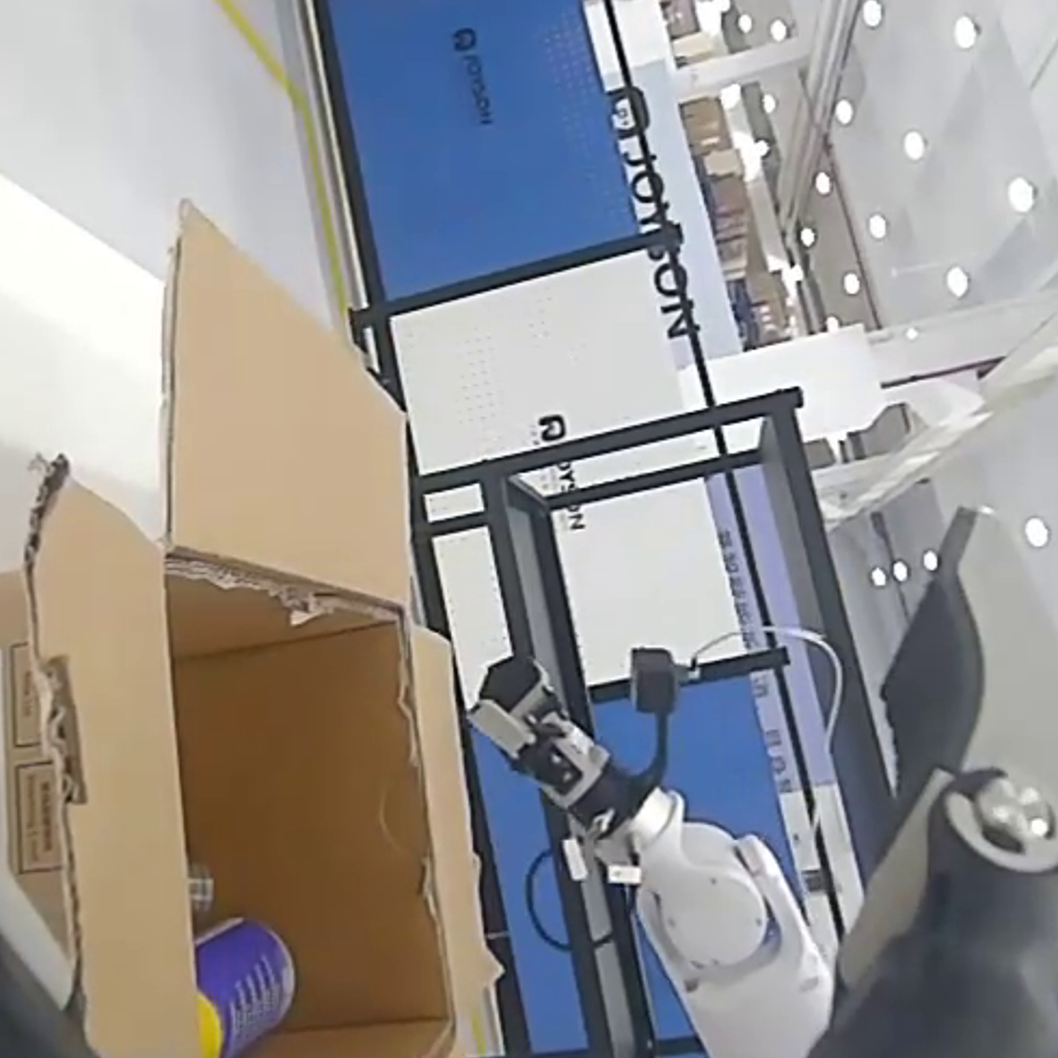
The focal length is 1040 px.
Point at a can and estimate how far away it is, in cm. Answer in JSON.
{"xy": [242, 970], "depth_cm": 51.1}
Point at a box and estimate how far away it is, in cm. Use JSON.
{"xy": [234, 694], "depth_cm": 61.6}
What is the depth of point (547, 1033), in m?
3.11
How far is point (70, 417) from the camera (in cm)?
59.6
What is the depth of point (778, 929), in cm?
76.7
